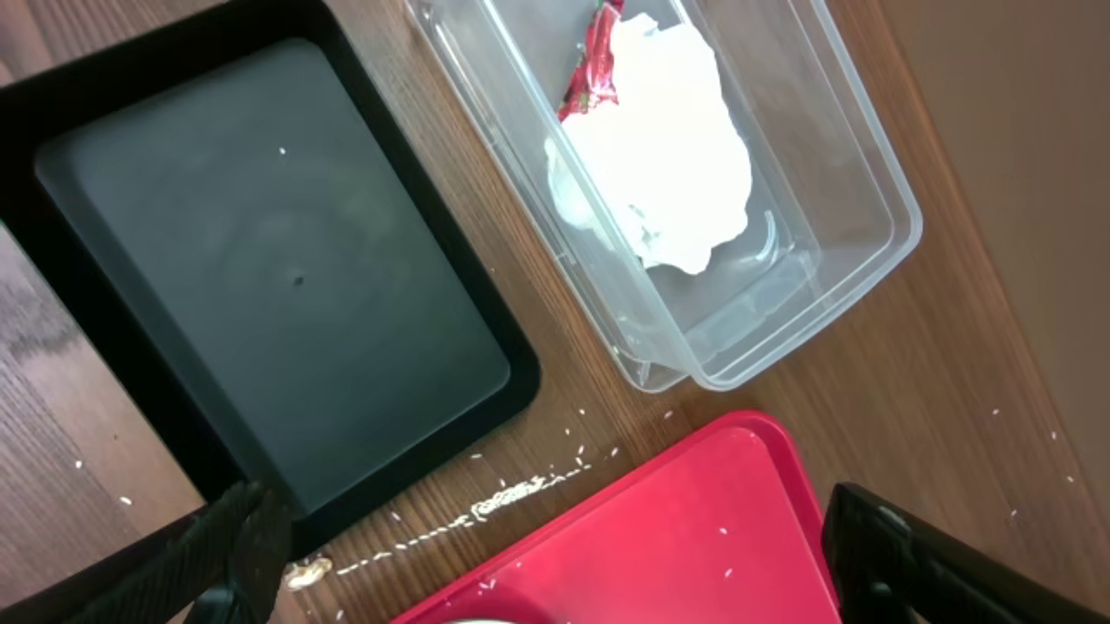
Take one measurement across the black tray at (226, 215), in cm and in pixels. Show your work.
Physical size ≈ 27.7 cm
Edge pixels: (123, 45), (393, 494)
Size in the image = sqrt((393 - 123)^2 + (494 - 45)^2) = 524 px
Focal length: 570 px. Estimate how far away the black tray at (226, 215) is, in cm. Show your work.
Distance = focal length * physical size / size in the image = 570 * 27.7 / 524 = 30.1 cm
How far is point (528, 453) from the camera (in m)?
0.374
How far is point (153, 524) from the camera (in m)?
0.311
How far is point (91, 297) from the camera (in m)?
0.292
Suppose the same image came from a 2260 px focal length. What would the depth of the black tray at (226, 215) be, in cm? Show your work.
Distance = focal length * physical size / size in the image = 2260 * 27.7 / 524 = 119.5 cm
